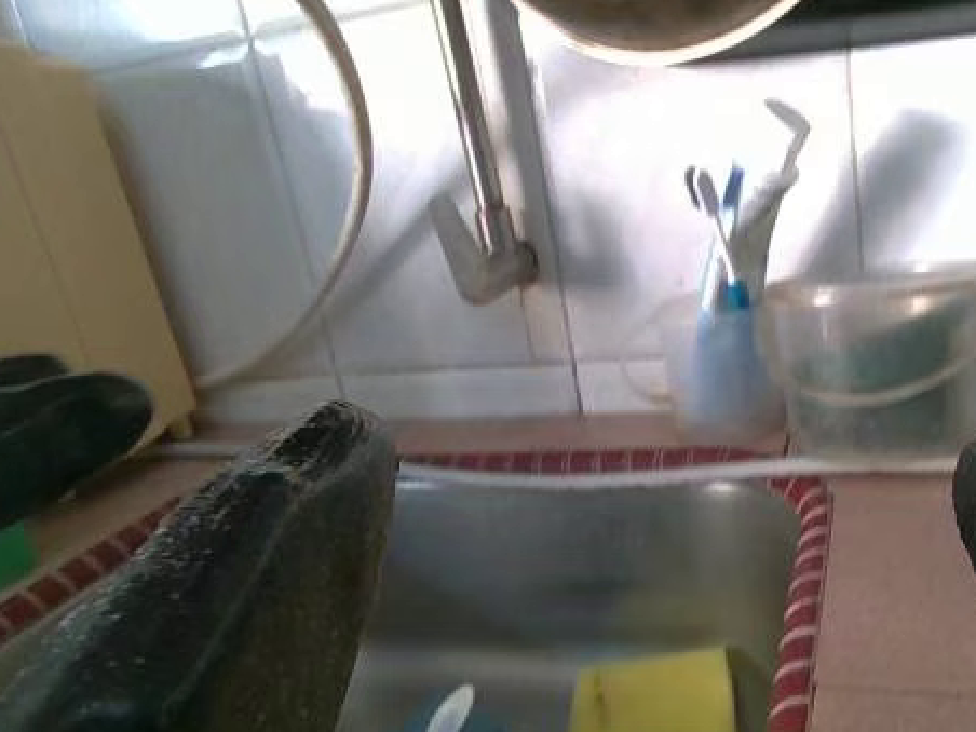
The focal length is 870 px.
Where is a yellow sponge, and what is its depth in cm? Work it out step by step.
Position in the image: (661, 711)
Edge pixels: (570, 720), (733, 705)
Span in the image = sqrt((733 - 570)**2 + (720 - 705)**2) = 164 px
True span ~ 9.4 cm
Distance = focal length * true span / span in the image = 870 * 9.4 / 164 = 49.9 cm
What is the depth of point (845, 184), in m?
0.492
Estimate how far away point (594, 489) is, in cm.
49.6
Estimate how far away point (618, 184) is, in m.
0.531
